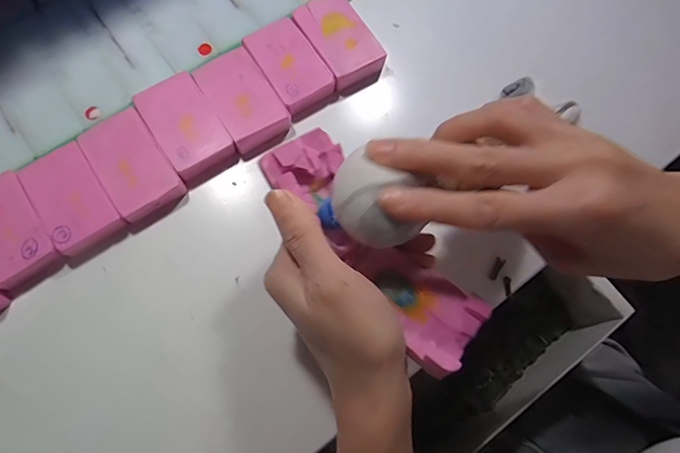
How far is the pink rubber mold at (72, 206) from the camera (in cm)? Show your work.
Opposite edges: (43, 156), (96, 244)
Actual span ≈ 6.9 cm
Span in pixels = √((96 - 43)² + (244 - 156)²) = 103 px
Focal length ≈ 410 px
Distance = focal length × actual span / span in pixels = 410 × 6.9 / 103 = 27.5 cm
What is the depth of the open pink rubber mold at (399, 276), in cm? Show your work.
Opposite edges: (263, 156), (461, 366)
Actual span ≈ 15.0 cm
Span in pixels = √((461 - 263)² + (366 - 156)²) = 289 px
Distance = focal length × actual span / span in pixels = 410 × 15.0 / 289 = 21.3 cm
